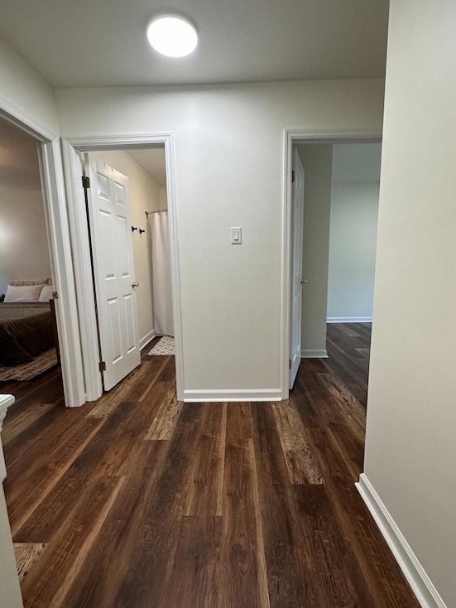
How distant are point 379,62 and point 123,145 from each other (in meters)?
1.81

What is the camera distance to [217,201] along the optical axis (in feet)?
6.73

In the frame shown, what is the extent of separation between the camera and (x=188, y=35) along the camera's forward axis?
148 cm

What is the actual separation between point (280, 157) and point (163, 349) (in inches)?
103

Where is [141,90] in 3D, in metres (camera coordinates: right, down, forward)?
(-0.62, -1.53, 1.96)

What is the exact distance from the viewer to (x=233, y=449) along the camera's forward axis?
168cm

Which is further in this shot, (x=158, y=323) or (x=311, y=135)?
(x=158, y=323)

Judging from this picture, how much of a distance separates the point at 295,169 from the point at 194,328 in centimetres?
149

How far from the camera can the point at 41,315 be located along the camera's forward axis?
3.55 meters

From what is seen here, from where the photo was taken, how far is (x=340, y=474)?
1.47 metres

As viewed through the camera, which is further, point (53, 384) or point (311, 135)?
point (53, 384)

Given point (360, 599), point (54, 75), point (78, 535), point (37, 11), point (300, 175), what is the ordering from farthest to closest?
point (300, 175)
point (54, 75)
point (37, 11)
point (78, 535)
point (360, 599)

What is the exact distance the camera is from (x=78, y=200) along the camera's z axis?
2087 millimetres

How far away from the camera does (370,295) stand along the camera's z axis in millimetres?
4874

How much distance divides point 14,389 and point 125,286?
1376 millimetres

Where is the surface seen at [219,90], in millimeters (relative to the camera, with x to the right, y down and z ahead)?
(-58, -1515, 1945)

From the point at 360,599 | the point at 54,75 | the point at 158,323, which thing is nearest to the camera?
the point at 360,599

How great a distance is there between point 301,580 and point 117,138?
8.66 ft

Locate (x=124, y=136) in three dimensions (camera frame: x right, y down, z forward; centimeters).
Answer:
(-75, -122, 199)

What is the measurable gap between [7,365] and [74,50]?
3090 mm

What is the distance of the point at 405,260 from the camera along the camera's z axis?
101 cm

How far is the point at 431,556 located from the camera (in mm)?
891
